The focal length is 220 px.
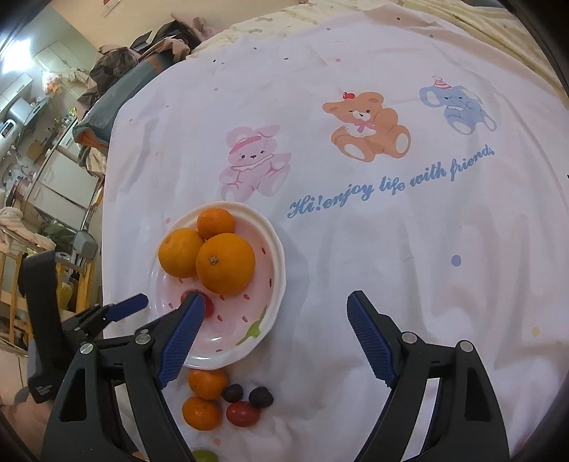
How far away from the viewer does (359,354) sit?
6.25 inches

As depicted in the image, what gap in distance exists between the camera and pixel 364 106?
0.252 meters

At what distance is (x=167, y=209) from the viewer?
0.320 meters

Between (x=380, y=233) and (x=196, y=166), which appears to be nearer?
(x=380, y=233)

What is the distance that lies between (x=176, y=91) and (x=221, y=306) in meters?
0.587

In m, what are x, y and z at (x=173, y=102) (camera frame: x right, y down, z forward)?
(-0.273, -0.357, 0.457)

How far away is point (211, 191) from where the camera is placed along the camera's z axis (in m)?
0.301

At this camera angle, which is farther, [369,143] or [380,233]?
[369,143]

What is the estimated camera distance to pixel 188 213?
27.7 centimetres

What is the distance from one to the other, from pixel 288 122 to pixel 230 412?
0.373 m

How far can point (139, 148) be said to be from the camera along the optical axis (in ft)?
1.253

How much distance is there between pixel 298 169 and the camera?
0.255m

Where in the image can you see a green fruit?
[203, 456]

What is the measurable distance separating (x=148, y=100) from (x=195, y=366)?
23.97 inches

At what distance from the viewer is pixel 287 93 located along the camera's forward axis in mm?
324

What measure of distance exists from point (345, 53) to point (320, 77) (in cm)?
11.0

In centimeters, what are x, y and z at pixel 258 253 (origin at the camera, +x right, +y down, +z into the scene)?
(-1.9, 1.8, 23.8)

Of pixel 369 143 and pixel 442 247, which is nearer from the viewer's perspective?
pixel 442 247
